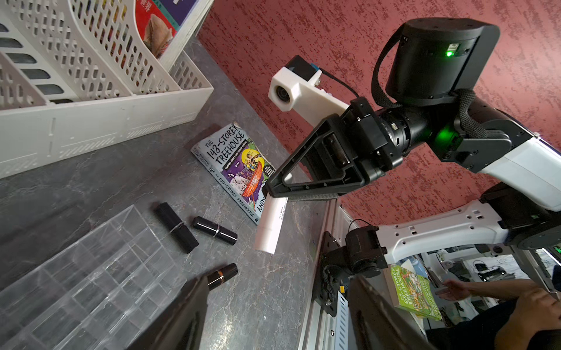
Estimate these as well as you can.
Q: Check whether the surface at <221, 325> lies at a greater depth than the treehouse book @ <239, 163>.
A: nope
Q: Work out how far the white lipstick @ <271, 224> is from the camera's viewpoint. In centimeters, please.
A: 16 centimeters
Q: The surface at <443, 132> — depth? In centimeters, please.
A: 22 centimeters
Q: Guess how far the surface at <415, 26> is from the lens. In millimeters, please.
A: 170 millimeters
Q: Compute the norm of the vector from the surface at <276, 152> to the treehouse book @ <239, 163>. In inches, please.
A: 8 inches
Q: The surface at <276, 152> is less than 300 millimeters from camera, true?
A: nope
